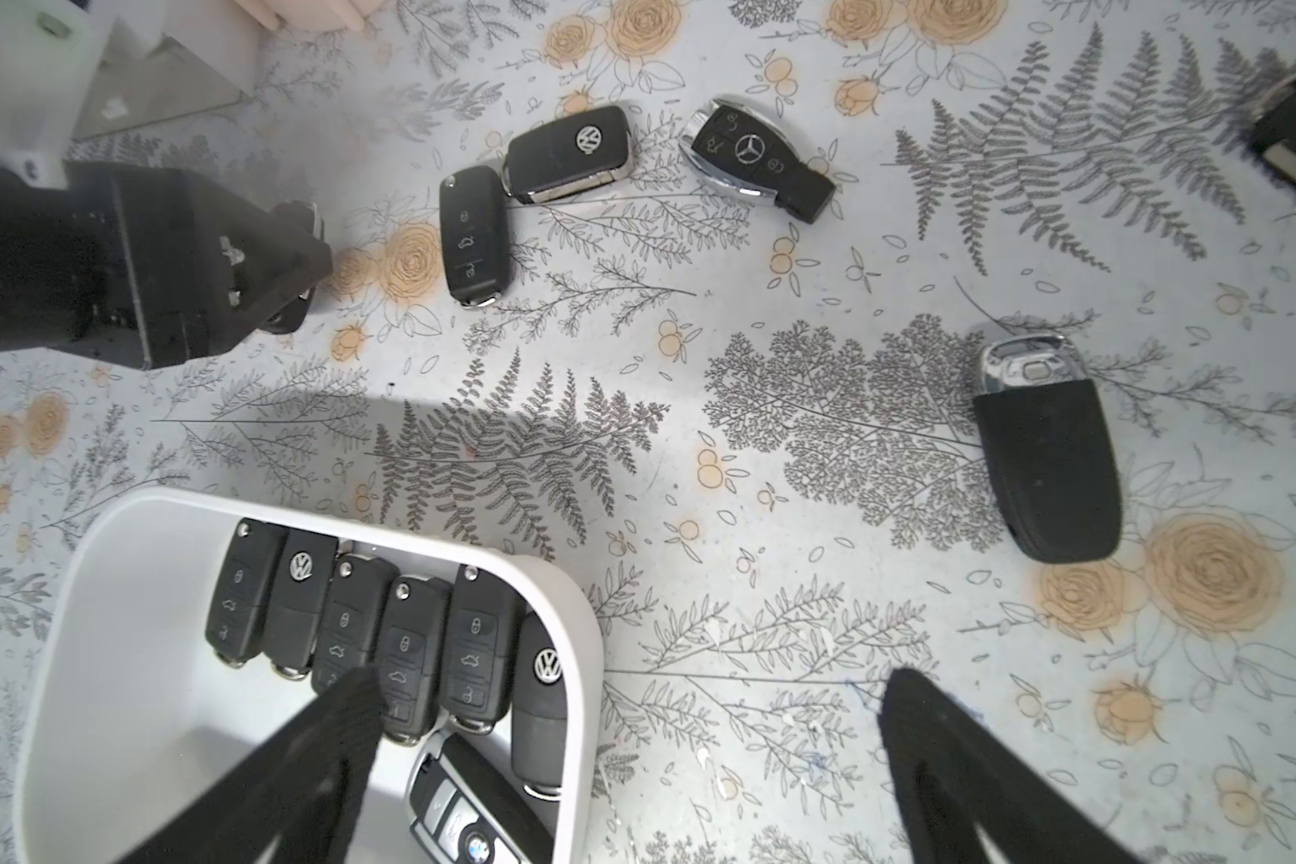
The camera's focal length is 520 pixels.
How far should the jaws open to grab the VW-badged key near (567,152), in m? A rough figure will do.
0.04
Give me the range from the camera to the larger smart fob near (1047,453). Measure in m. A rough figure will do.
0.19
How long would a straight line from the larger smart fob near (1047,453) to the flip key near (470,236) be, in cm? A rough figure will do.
26
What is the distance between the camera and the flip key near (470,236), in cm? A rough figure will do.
26
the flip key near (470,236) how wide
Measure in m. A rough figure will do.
0.04
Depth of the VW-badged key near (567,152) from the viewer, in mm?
255
